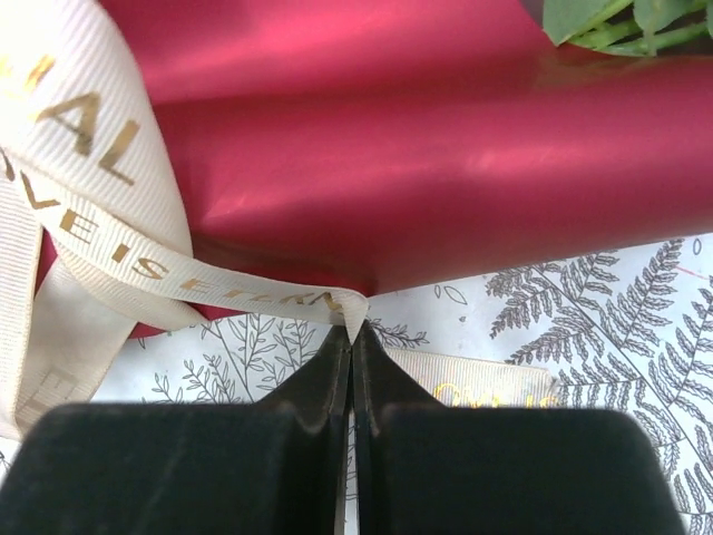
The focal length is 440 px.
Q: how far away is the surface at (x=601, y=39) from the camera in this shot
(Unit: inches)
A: 4.5
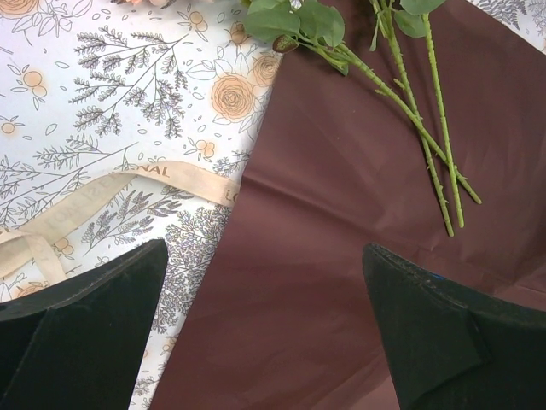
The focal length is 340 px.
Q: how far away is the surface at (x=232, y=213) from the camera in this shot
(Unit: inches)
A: 11.9
